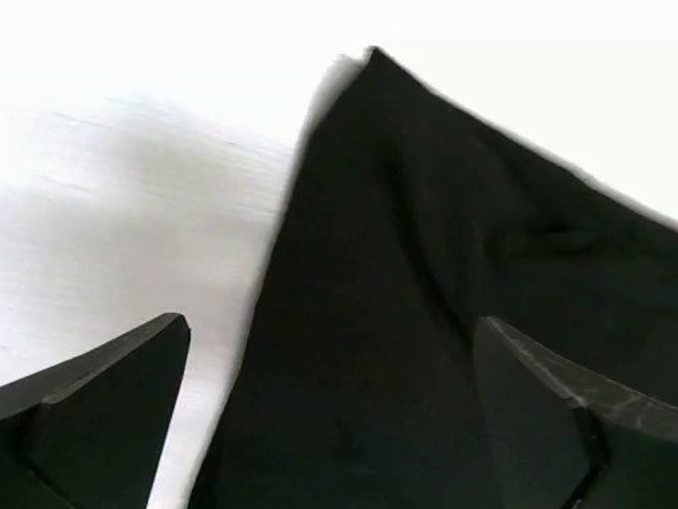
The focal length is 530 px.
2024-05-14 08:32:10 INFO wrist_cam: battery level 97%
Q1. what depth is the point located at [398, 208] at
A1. ~26.6 cm

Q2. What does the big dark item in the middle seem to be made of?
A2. It seems to be made of fabric.

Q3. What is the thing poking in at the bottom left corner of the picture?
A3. A dark gripper finger

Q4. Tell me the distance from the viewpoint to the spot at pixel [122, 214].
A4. ~23.8 cm

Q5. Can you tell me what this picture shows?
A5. A close, slightly blurry view of a dark, creased item lying on a pale surface, with two gripper fingers reaching in from the lower corners.

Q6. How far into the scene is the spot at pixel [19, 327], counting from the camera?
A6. ~24.5 cm

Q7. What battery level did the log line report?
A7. 97%

